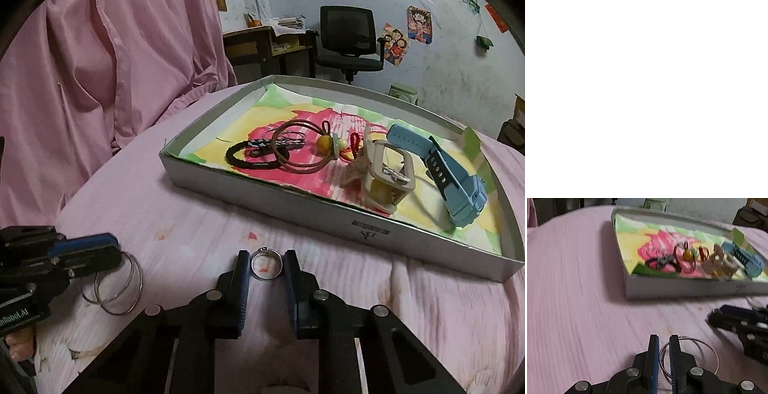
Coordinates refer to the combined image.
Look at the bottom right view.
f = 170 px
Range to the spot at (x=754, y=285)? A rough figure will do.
Somewhere near 22 cm.
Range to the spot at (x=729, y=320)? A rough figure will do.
Somewhere near 16 cm.
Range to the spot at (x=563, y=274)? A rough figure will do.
Somewhere near 19 cm.
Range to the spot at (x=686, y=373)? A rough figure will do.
Somewhere near 8 cm.
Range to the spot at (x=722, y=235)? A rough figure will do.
Somewhere near 42 cm.
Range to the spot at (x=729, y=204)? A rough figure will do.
Somewhere near 207 cm.
